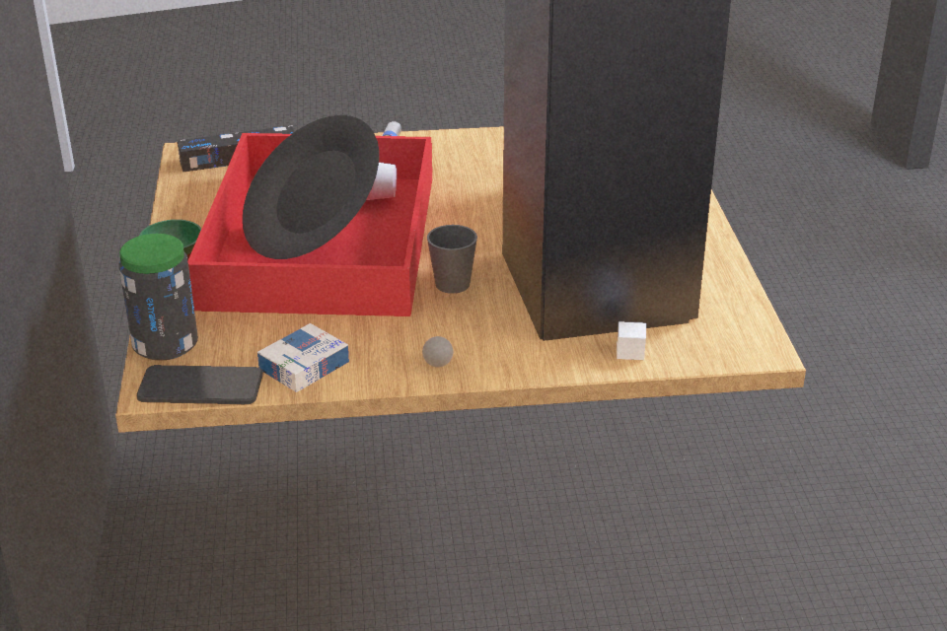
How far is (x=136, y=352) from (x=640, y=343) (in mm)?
655

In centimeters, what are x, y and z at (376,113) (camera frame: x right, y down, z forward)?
(-27.6, -57.3, 396.9)

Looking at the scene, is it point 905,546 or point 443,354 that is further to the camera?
point 905,546

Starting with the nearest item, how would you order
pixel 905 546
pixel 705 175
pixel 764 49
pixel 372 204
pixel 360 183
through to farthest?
pixel 705 175, pixel 360 183, pixel 372 204, pixel 905 546, pixel 764 49

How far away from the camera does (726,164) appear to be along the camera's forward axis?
3.71 m

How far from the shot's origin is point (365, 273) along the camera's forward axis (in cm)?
186.9

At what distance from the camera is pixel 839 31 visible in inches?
176.23

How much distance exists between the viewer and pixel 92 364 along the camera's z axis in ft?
8.24

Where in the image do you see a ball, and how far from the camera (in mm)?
(437,351), 1779 mm

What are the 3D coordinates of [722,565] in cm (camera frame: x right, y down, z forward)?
(43.5, 43.6, 243.6)

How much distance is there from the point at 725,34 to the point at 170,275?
744 millimetres

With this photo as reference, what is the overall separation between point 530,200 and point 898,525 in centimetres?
111.9

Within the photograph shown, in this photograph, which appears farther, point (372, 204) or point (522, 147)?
point (372, 204)

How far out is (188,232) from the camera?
2.07m

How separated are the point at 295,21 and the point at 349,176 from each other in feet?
8.94

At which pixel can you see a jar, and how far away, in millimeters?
(158, 297), 1759 millimeters

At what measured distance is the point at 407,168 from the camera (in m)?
2.22

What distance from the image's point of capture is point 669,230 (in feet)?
5.90

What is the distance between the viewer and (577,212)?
69.11 inches
